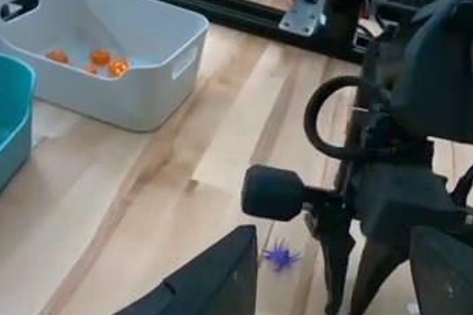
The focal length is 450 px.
1. Along the line the hand is pointing, how far ahead of the fingertips does the purple spider near [281, 255] lie in centimeters? Answer in a sentence.
The approach-axis offset between the TCP and the purple spider near [281, 255] is 22.9 centimeters.
2. Give the up/down error between the gripper's forward axis and the purple spider near [281, 255], measured in the wrist camera view. I need it in centimeters. Answer in a sentence.
The up/down offset of the purple spider near [281, 255] from the tool axis, in the gripper's frame, is 14.0 centimeters down.
3. Work out how far left or right the purple spider near [281, 255] is from the claw. I need it in centimeters. Answer in a sentence.
For the fingers to line up with the purple spider near [281, 255], the hand should shift 2.3 centimeters left.
